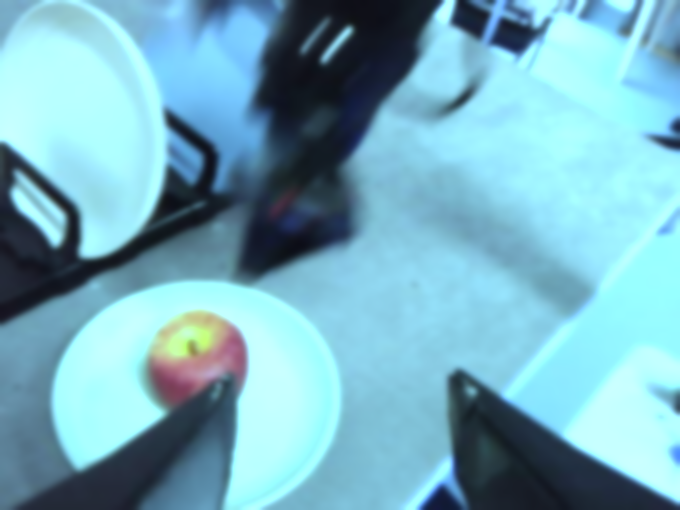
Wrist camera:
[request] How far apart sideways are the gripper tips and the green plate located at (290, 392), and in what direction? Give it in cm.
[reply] 4.1 centimetres to the left
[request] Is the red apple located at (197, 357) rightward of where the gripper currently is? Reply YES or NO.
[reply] NO
